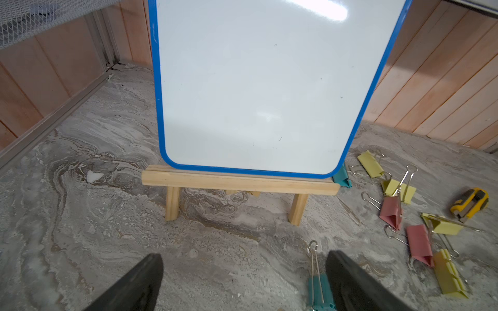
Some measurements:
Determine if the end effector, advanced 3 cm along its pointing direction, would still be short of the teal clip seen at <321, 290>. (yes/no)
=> yes
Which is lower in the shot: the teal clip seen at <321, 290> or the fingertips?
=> The teal clip seen at <321, 290> is lower in the shot.
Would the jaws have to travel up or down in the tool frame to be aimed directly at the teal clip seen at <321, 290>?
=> Shift down.
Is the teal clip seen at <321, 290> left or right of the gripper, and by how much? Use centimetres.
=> Probably 8.5 cm right.
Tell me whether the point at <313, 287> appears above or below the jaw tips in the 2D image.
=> The point at <313, 287> appears below the jaw tips in the 2D image.
